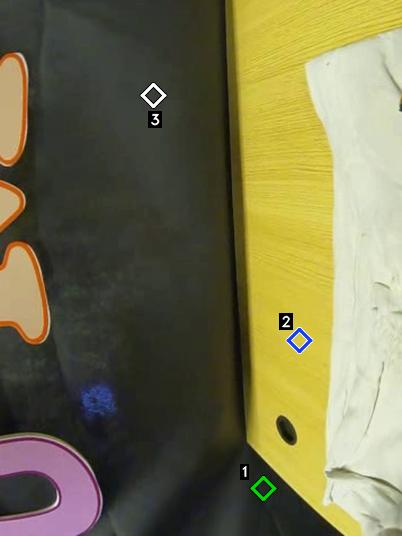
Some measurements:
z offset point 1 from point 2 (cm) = 23.6
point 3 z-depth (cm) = 47.0
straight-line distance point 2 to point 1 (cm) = 49.4
